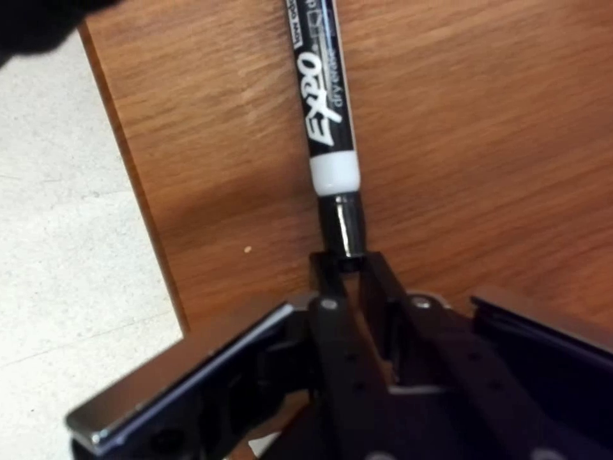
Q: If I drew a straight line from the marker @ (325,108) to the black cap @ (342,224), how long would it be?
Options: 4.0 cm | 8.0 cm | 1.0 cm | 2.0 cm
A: 4.0 cm
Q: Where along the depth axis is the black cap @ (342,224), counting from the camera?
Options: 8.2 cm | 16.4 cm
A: 16.4 cm
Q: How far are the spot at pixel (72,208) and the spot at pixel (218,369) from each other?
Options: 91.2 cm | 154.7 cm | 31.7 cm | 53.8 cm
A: 91.2 cm
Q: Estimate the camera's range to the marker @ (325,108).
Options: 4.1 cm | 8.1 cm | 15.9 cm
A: 15.9 cm
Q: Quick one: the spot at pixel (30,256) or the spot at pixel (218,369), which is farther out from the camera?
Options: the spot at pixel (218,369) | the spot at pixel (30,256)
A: the spot at pixel (30,256)
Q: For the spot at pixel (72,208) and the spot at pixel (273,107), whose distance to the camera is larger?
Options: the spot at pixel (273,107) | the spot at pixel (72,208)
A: the spot at pixel (72,208)
